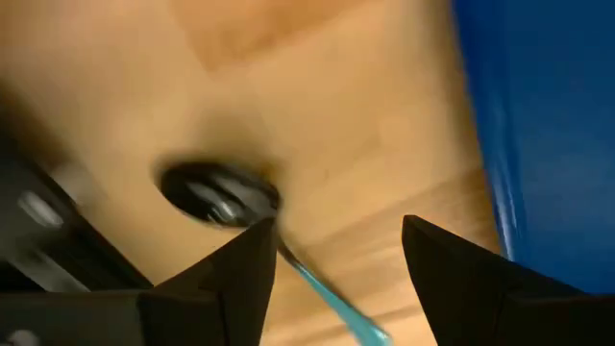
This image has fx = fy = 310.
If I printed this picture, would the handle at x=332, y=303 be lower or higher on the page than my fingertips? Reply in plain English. The handle at x=332, y=303 is lower in the picture.
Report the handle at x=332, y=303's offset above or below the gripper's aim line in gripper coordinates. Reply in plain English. Shift 10.0 cm down.
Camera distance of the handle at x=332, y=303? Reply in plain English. I'd estimate 21.4 cm.
